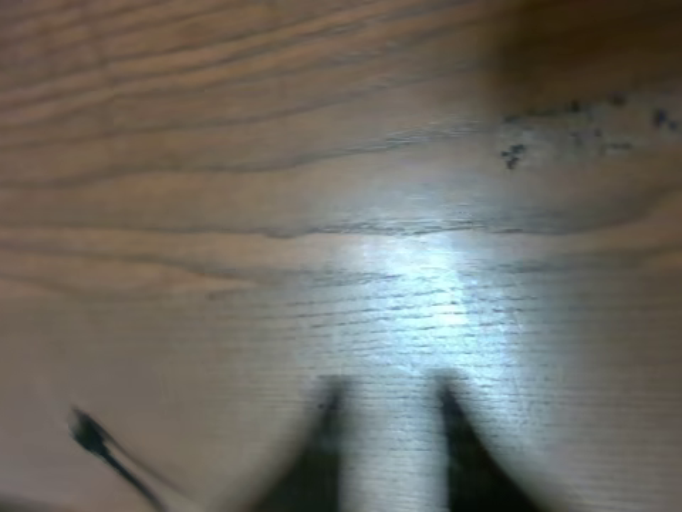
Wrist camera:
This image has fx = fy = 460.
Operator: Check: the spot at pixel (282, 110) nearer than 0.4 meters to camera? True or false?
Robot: True
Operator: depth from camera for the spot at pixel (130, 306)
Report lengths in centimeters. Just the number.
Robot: 22.2
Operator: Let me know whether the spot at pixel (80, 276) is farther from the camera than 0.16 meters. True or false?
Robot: True
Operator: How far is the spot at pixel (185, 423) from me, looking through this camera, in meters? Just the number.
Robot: 0.251
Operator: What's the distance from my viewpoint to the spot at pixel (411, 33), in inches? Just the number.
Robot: 5.1
